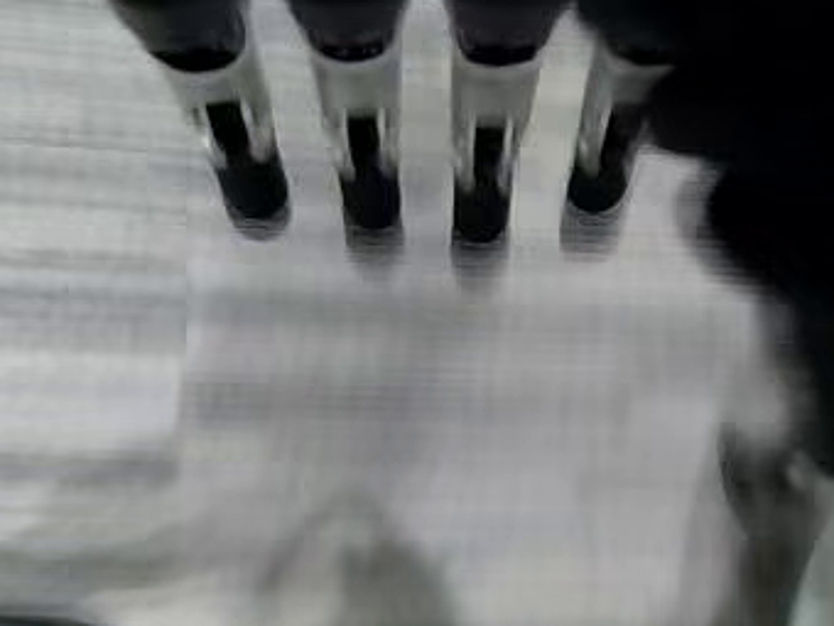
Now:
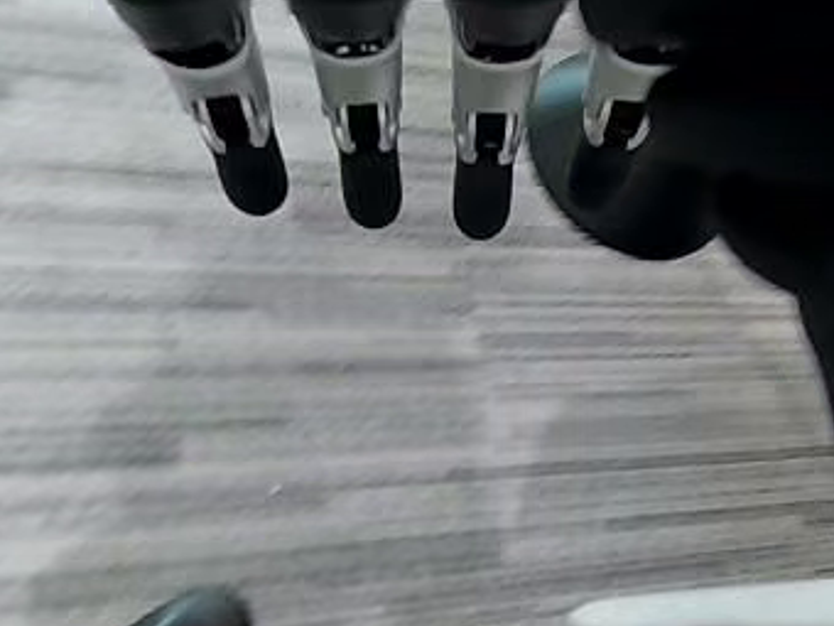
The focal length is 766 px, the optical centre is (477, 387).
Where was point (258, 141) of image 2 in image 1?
on the gripper
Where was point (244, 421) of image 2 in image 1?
hidden
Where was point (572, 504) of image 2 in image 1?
hidden
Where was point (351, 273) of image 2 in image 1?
out of view
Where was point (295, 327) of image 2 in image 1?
hidden
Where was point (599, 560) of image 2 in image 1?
out of view
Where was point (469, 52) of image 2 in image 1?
on the gripper
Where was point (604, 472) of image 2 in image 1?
out of view
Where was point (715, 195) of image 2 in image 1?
on the gripper
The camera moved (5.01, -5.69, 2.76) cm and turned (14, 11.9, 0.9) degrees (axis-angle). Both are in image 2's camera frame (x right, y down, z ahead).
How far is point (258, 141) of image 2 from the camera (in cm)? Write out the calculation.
Same point in image 1: it moves with the camera, so can't triangulate
Depth ≈ 17.1 cm
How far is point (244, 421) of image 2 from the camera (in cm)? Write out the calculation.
Same point in image 1: hidden, so can't triangulate
Depth ≈ 59.0 cm
